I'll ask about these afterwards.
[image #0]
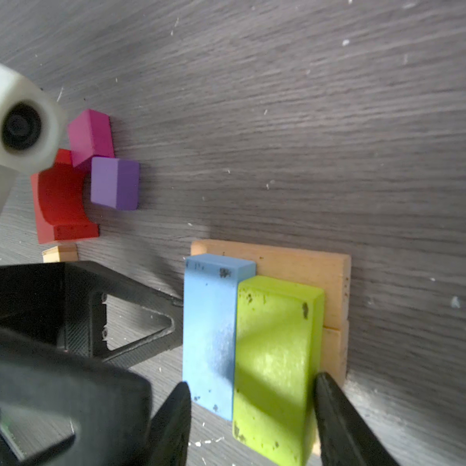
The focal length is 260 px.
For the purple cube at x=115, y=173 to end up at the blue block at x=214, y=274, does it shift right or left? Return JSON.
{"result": "right"}
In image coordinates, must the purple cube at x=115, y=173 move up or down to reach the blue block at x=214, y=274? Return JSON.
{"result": "down"}
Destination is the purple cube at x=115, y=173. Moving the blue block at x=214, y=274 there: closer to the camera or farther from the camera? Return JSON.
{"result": "farther"}
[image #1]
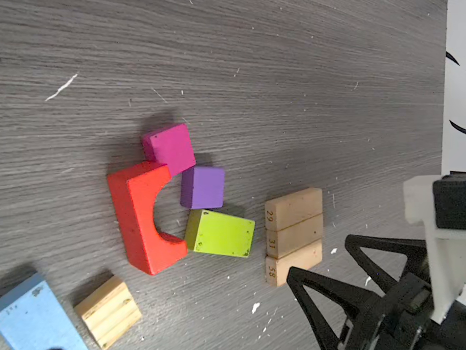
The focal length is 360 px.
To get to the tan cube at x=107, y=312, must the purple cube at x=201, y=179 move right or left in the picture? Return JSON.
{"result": "left"}
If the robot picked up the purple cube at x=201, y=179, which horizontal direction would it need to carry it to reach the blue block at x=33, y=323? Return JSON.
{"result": "left"}
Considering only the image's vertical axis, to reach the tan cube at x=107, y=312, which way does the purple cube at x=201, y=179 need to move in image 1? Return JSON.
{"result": "down"}
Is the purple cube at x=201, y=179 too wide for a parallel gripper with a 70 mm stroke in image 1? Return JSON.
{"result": false}
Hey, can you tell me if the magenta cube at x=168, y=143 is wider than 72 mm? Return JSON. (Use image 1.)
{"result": false}
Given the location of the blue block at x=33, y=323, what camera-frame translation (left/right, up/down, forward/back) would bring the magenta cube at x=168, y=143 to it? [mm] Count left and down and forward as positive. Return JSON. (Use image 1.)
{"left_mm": 63, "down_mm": 93, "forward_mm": -52}
